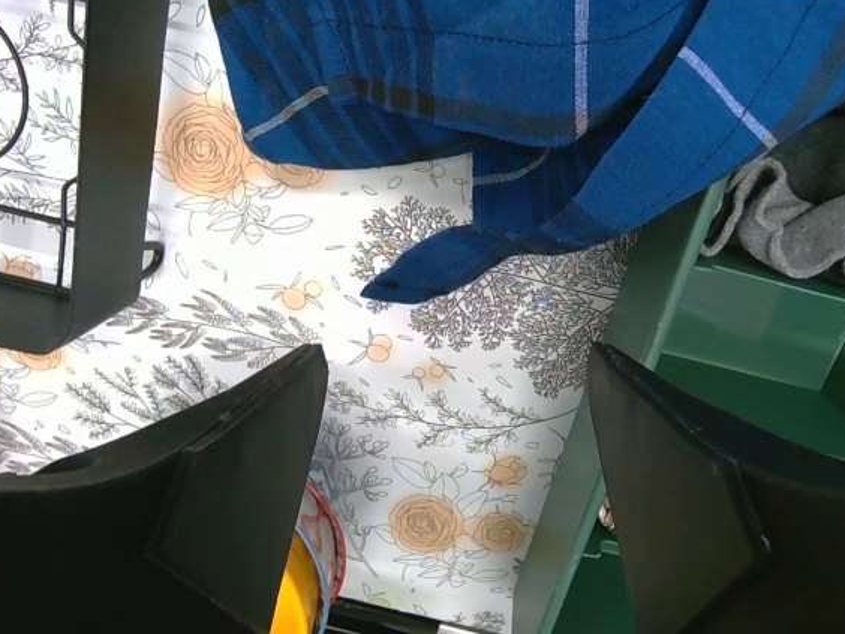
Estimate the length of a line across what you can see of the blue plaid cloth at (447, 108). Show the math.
Actual size: about 17.9 cm
Opposite edges: (237, 108), (830, 108)
Apparent size = 830 - 237 = 593 px
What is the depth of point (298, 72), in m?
0.200
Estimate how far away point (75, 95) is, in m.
0.256
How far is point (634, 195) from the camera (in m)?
0.151
